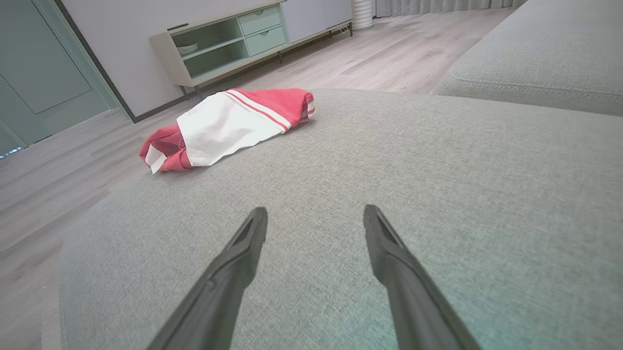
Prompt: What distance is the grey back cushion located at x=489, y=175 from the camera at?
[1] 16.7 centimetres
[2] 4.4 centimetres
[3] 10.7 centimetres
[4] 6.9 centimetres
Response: 1

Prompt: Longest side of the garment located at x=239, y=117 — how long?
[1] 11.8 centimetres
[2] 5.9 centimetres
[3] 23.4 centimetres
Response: 3

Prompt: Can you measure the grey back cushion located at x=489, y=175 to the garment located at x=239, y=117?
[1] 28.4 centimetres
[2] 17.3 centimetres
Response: 1

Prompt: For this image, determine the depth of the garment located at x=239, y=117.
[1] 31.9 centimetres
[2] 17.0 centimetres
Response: 1

